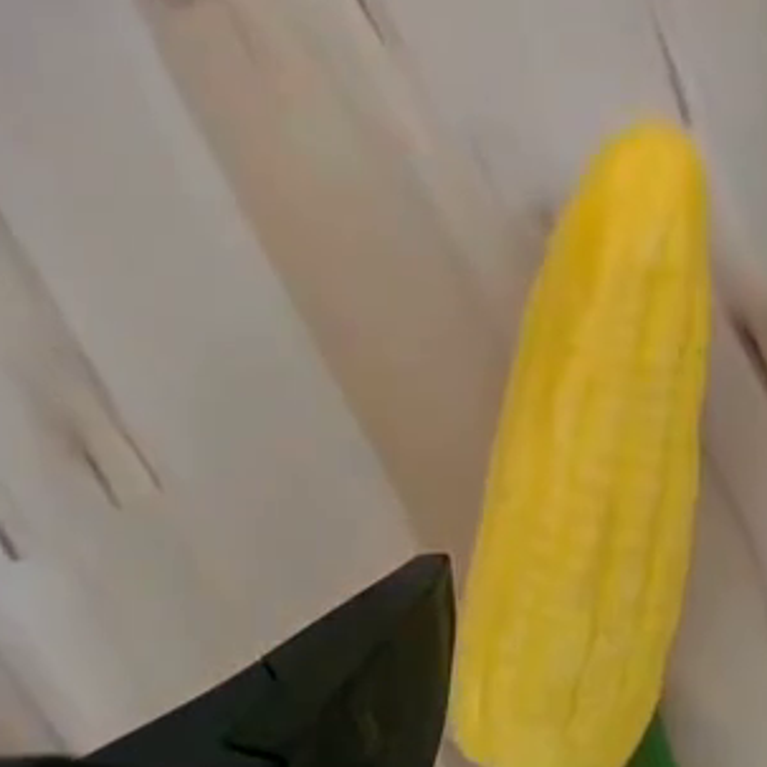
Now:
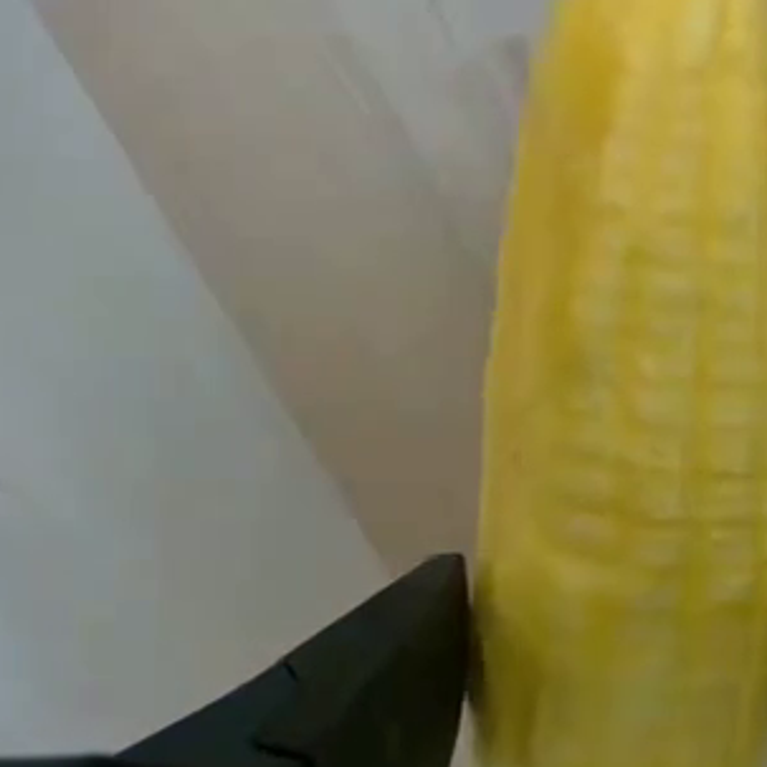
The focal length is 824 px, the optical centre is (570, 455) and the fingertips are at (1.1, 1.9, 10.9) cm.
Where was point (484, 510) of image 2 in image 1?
[481, 531]
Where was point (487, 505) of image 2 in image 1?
[483, 528]
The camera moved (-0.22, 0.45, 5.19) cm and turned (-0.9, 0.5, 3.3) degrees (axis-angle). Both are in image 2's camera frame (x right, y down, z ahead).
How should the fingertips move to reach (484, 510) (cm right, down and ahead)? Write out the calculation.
In image 1: (481, 531)
Lens distortion: too large to triangulate
Estimated depth ≈ 9.8 cm
Right of the camera = (x − centre x) × depth ÷ focal length = (484 − 570) × 9.8 ÷ 824 = -1.0 cm
Down from the camera = (y − centre y) × depth ÷ focal length = (510 − 455) × 9.8 ÷ 824 = 0.7 cm
From the fingertips = (right, down, depth) − fingertips = (-1.0, 0.7, 9.8) − (1.1, 1.9, 10.9) = (-2.1, -1.2, -1.1) cm
Between the fingers? maybe
